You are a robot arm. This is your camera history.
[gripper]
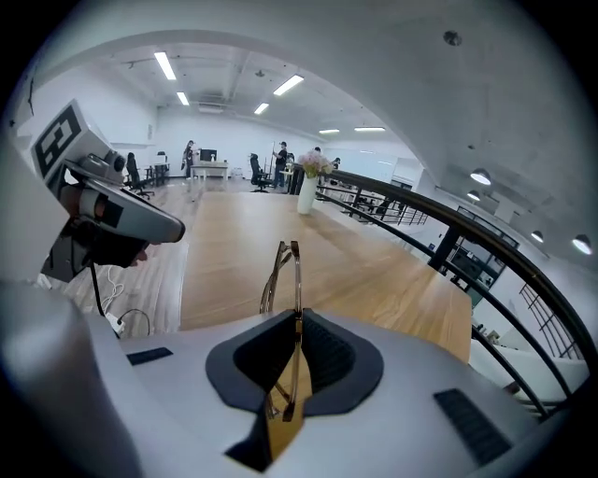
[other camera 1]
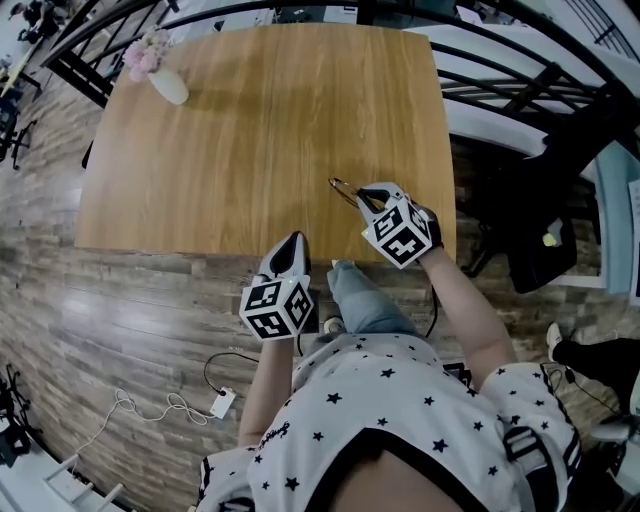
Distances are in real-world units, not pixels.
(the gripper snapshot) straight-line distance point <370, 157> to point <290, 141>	301 centimetres
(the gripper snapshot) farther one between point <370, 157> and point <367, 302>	point <370, 157>
